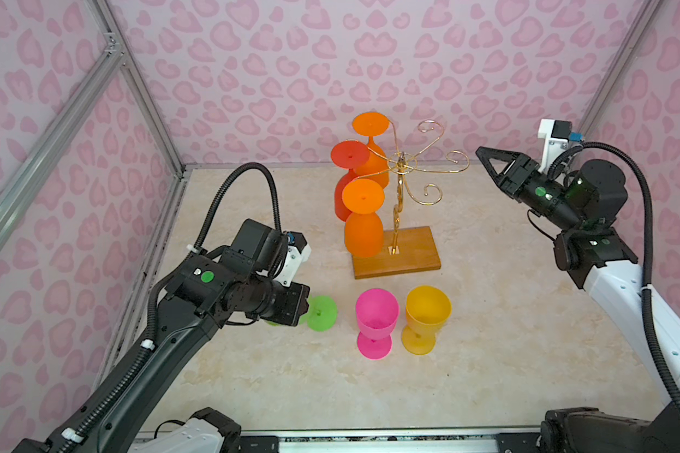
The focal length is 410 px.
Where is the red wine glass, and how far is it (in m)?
(351, 155), 0.778 m
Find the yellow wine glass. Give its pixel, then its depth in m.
(427, 310), 0.829 m
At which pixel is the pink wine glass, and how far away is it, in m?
(376, 309), 0.820 m
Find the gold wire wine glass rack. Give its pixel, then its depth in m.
(403, 165), 0.788 m
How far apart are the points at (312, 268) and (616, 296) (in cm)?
65.6
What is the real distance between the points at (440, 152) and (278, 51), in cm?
56.0
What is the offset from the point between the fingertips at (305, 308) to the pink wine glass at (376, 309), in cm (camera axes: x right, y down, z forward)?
13.4, 2.6, 8.8
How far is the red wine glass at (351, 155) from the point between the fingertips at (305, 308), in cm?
29.4
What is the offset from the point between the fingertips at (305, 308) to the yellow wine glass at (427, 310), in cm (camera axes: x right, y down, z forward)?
23.7, 3.1, 9.7
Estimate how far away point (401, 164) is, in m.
0.79
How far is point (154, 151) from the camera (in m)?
1.15
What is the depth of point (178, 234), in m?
1.08
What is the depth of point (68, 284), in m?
0.82
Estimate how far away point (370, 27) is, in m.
0.95
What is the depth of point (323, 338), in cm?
89.0
